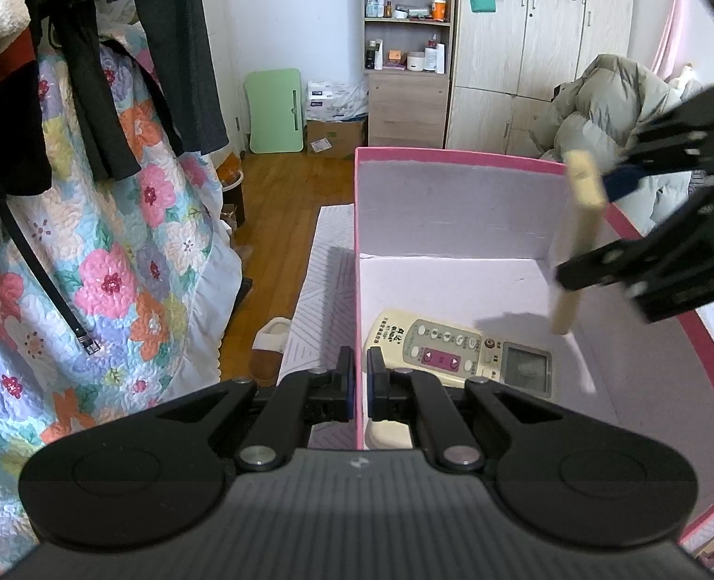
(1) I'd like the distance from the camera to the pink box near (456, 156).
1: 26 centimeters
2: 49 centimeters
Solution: 1
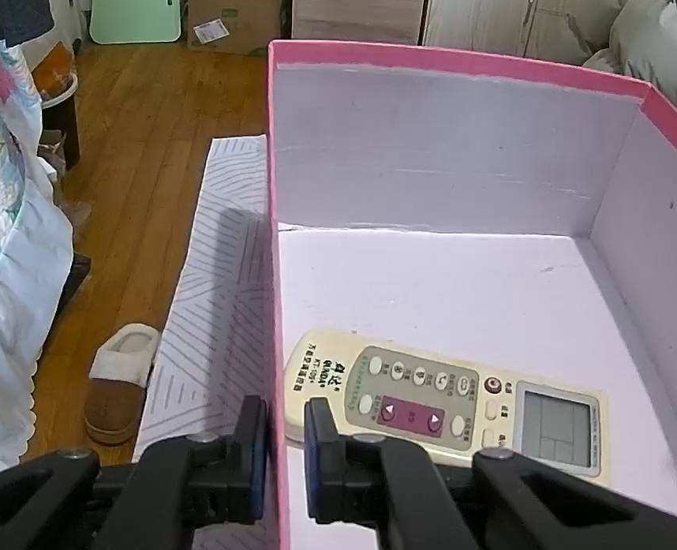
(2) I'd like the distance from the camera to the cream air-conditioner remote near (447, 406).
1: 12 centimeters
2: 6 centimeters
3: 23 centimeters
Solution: 3
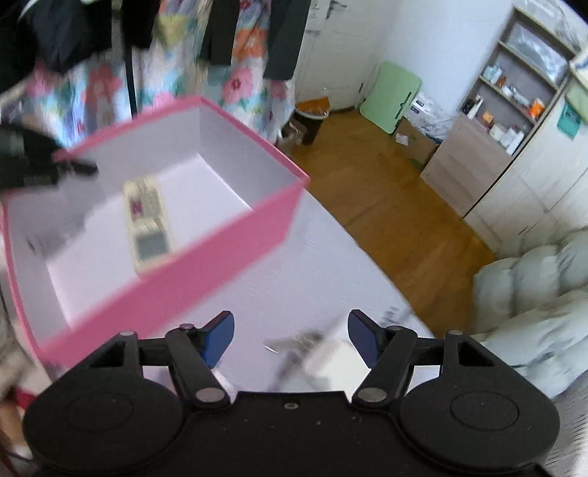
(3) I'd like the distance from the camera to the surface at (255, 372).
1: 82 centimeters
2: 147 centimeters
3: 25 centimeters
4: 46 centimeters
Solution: 3
